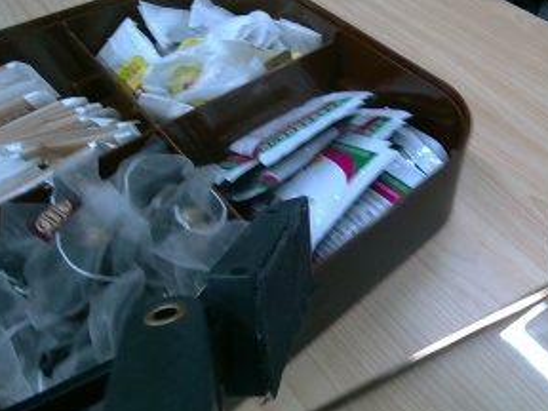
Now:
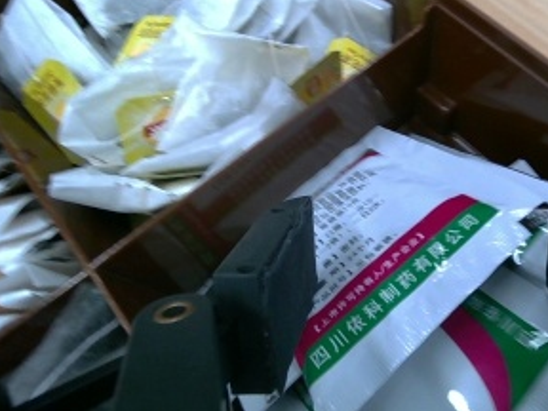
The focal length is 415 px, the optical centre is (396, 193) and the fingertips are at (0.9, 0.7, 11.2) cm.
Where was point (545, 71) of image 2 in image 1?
[391, 55]
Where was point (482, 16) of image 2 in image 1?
[362, 34]
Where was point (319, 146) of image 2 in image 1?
[279, 104]
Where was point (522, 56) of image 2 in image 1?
[383, 51]
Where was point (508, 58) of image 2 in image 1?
[377, 52]
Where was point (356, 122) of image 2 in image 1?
[300, 93]
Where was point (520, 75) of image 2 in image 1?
[386, 63]
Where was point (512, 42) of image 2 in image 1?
[377, 44]
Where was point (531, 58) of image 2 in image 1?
[387, 51]
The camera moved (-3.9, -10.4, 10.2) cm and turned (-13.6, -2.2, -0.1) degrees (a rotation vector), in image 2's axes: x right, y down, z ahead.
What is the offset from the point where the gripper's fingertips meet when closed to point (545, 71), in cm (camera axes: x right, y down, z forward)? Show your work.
Same point in image 1: (391, 55)
Lens distortion: small
With the camera's turn undone = (391, 55) rotated by (13.6, 2.2, 0.1) degrees = (408, -66)
Parallax in x = 408 - 545 = -137 px
Pixels from centre = 408 - 396 = 12 px
Depth = (focal length * move right - pixels from centre * move ahead) / parallax = (415 * (-3.9) - 12 * 10.2) / (-137) = (-1618.5 - 122.4) / (-137) = -1740.9 / (-137) = 12.7 cm
Right of the camera = (x - centre x) * depth / focal length = (545 - 396) * 12.7 / 415 = 4.6 cm
Down from the camera = (y - centre y) * depth / focal length = (71 - 193) * 12.7 / 415 = -3.7 cm
Offset = (right, down, depth) - fingertips = (4.6, -3.7, 12.7) - (0.9, 0.7, 11.2) = (3.7, -4.4, 1.5) cm
Between the fingers? no
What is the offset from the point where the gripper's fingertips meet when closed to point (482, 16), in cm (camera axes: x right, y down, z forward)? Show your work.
Same point in image 1: (362, 34)
Lens distortion: small
With the camera's turn undone = (362, 34) rotated by (13.6, 2.2, 0.1) degrees = (375, -92)
Parallax in y = -92 - 16 = -108 px
Pixels from centre = -92 - 193 = -285 px
Depth = (focal length * move down - pixels from centre * move ahead) / parallax = (415 * (-10.4) - (-285) * 10.2) / (-108) = (-4316 - (-2907)) / (-108) = -1409 / (-108) = 13.0 cm
Right of the camera = (x - centre x) * depth / focal length = (482 - 396) * 13.0 / 415 = 2.7 cm
Down from the camera = (y - centre y) * depth / focal length = (16 - 193) * 13.0 / 415 = -5.5 cm
Offset = (right, down, depth) - fingertips = (2.7, -5.5, 13.0) - (0.9, 0.7, 11.2) = (1.8, -6.2, 1.8) cm
Between the fingers? no
